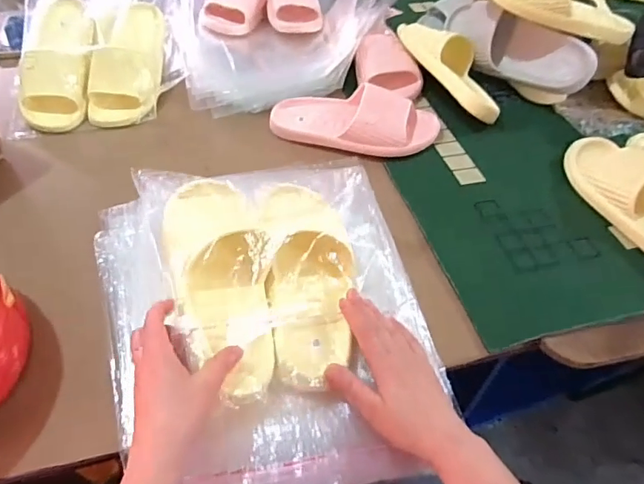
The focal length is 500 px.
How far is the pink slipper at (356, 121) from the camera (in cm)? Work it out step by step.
Edge pixels: (276, 104), (438, 137)
Real size across the view ~ 24.9 cm
Apparent size = sqrt((438 - 276)**2 + (137 - 104)**2) = 165 px
Depth = focal length * real size / apparent size = 500 * 24.9 / 165 = 75.5 cm
